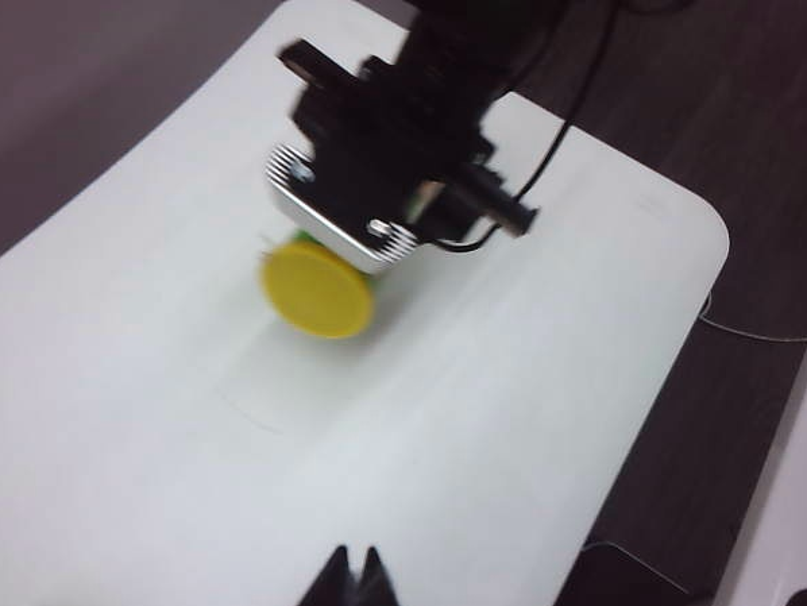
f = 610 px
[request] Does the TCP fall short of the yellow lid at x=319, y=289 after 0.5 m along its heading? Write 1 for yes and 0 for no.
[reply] 0
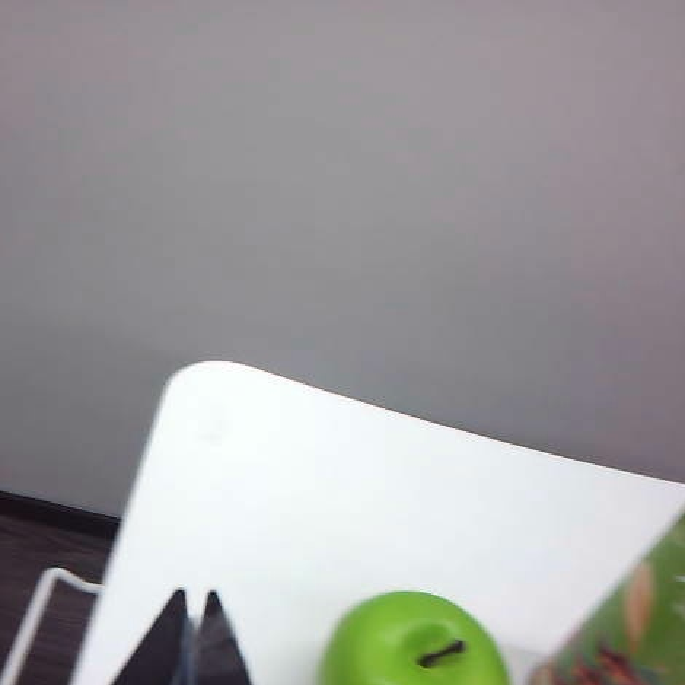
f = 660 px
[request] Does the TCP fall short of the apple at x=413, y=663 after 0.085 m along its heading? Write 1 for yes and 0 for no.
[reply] 1
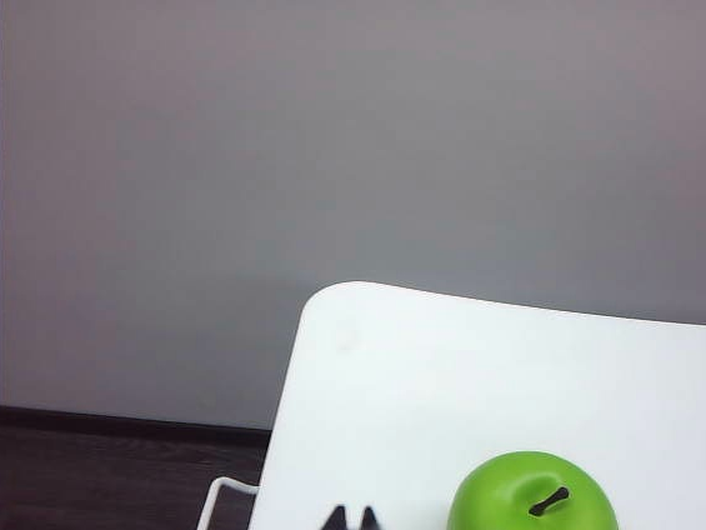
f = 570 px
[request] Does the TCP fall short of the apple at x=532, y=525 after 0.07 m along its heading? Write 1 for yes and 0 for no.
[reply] 1
